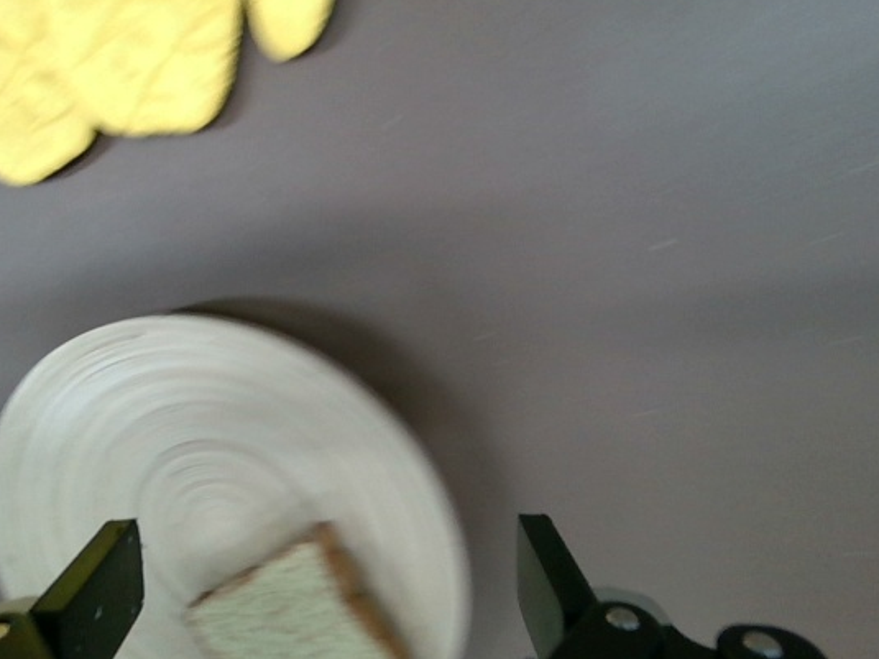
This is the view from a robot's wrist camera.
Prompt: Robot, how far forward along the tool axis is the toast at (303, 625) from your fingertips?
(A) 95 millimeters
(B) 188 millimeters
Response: B

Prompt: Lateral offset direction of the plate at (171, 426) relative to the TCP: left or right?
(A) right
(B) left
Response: B

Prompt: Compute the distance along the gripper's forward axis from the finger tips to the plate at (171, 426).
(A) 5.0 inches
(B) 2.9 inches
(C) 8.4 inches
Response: C

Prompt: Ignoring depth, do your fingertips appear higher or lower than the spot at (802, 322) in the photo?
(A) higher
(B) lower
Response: B

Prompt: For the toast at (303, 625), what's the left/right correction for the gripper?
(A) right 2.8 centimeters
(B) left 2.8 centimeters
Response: B

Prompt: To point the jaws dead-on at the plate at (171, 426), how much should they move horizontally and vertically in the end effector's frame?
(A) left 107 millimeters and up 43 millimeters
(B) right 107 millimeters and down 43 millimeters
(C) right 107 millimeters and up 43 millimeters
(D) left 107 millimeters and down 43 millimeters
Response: D

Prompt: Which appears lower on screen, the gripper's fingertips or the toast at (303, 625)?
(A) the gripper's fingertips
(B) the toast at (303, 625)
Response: B

